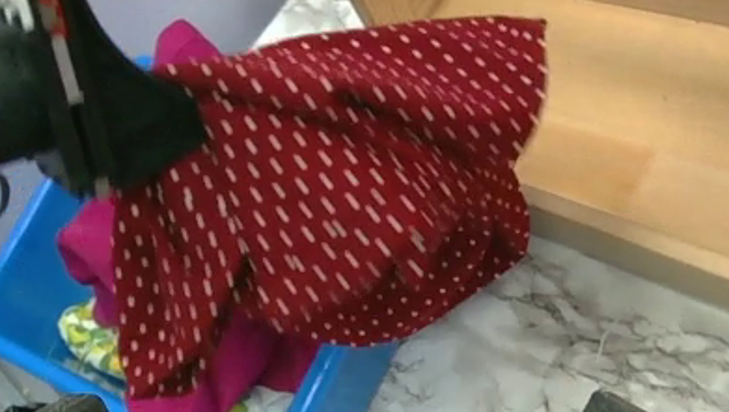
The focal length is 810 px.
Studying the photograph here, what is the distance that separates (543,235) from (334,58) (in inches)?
11.08

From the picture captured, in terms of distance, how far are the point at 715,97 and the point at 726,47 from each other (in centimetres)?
4.7

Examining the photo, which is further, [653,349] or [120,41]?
[120,41]

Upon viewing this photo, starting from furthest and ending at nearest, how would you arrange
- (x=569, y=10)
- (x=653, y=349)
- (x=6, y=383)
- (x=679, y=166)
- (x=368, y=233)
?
(x=6, y=383) → (x=569, y=10) → (x=679, y=166) → (x=653, y=349) → (x=368, y=233)

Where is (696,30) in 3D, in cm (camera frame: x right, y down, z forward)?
(27.2, -14.2, 67.9)

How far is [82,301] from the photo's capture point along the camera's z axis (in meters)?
0.799

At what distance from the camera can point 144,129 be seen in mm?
420

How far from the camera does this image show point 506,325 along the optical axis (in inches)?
24.76

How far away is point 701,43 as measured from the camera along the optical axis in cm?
67.1

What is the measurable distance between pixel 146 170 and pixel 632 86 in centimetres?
42.6

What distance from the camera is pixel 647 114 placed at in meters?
0.660

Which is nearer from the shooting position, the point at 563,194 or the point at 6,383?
the point at 563,194

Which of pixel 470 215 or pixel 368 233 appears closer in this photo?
pixel 368 233

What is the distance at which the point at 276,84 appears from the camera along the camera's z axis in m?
0.431

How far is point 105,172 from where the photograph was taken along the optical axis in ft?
1.294

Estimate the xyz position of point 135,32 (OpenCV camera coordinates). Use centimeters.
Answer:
(-24.3, -18.1, 88.6)

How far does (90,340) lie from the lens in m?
0.755

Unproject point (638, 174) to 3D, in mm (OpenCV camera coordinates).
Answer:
(214, -24, 637)

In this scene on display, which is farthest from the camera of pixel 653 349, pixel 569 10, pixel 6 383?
pixel 6 383

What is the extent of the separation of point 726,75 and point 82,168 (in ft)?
1.635

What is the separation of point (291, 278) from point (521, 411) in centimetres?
24.1

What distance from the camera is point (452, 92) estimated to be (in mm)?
440

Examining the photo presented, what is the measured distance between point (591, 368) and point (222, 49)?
1.947 ft
